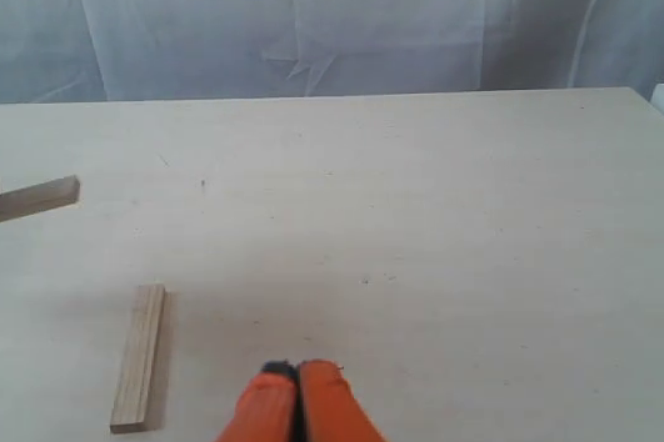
For the wooden stick seen at (130, 411), what's the left/right correction for the gripper? Use a full sentence. The left/right displacement of the wooden stick seen at (130, 411) relative to the tool tip is 0.087m left.
Determine the axial distance between the fingertips and the wooden stick seen at (130, 411). Use a full sentence. Depth-wise, along the approach, the wooden stick seen at (130, 411) lies in front of the fingers by 0.171m.
To get the wooden stick seen at (130, 411) straight ahead of the gripper, up or down in its camera view? Use a full sentence. To point right at the wooden stick seen at (130, 411), the image-frame shift for the gripper is down.
